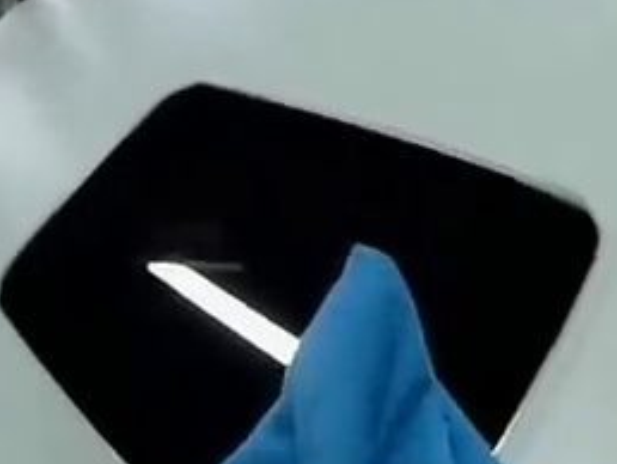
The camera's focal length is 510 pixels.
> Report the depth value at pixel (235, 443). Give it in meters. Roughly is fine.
Roughly 0.14 meters.
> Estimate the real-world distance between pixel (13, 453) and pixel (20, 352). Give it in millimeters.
48 millimeters
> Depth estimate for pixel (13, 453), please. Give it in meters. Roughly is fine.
0.17 meters from the camera.
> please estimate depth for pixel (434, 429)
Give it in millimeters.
Approximately 110 millimeters.
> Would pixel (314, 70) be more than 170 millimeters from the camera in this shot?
Yes
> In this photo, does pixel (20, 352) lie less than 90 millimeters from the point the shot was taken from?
No
